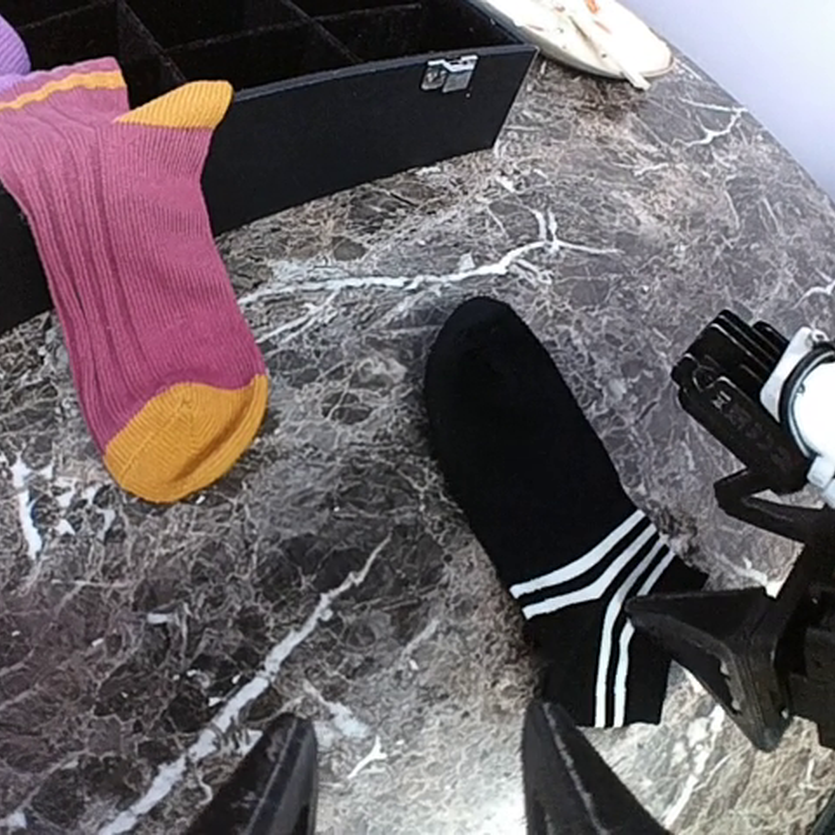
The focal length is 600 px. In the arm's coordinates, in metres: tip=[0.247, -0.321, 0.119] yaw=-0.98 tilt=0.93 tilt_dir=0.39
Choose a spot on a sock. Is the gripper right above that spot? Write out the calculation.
Sock: at (101, 178)
Going straight down, the gripper lands at: (336, 721)
Gap right in the image ≈ -0.100 m
Gap up in the image ≈ 0.161 m
Image right, in the arm's axes = (cos(yaw), sin(yaw)) = (cos(-0.98), sin(-0.98)) = (0.557, -0.830)
Image up, in the arm's axes = (-sin(yaw), cos(yaw)) = (0.830, 0.557)
Move = gap right * image right + gap up * image up = -0.100 * (0.557, -0.830) + 0.161 * (0.830, 0.557) = (0.078, 0.173) m
Target = tip + move = (0.247, -0.321) + (0.078, 0.173) = (0.325, -0.148) m
Distance to move = sqrt(0.078^2 + 0.173^2) = 0.190 m
Lined up (within 0.02 m)? 0.190 >= 0.02, so no
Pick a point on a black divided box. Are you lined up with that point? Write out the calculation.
Black divided box: at (357, 91)
Going straight down, the gripper lands at: (336, 721)
Gap right in the image ≈ -0.013 m, after correcting for the viewing angle (in raw pixels, the point is right of the landing spot)
Gap up in the image ≈ 0.237 m
Image right, in the arm's axes = (cos(yaw), sin(yaw)) = (cos(-0.98), sin(-0.98)) = (0.557, -0.830)
Image up, in the arm's axes = (-sin(yaw), cos(yaw)) = (0.830, 0.557)
Move = gap right * image right + gap up * image up = -0.013 * (0.557, -0.830) + 0.237 * (0.830, 0.557) = (0.189, 0.143) m
Target = tip + move = (0.247, -0.321) + (0.189, 0.143) = (0.436, -0.178) m
Distance to move = sqrt(0.189^2 + 0.143^2) = 0.237 m
Lined up (within 0.02 m)? 0.237 >= 0.02, so no
